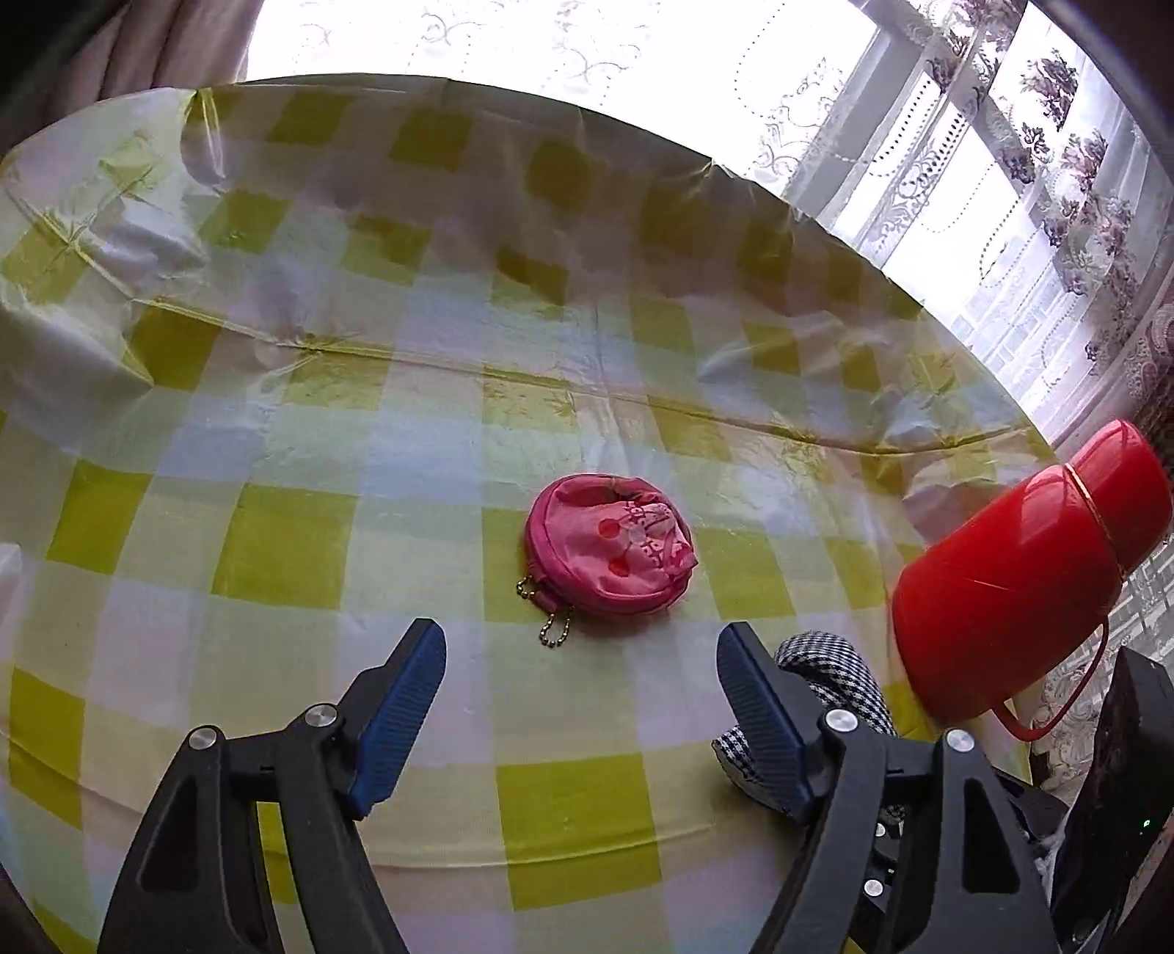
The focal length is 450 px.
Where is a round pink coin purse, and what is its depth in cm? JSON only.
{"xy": [611, 544], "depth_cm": 18.7}
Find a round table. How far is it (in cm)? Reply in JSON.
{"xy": [294, 412], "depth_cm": 19.6}
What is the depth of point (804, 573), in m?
0.253
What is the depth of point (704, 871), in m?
0.130
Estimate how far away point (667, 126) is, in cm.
36.5
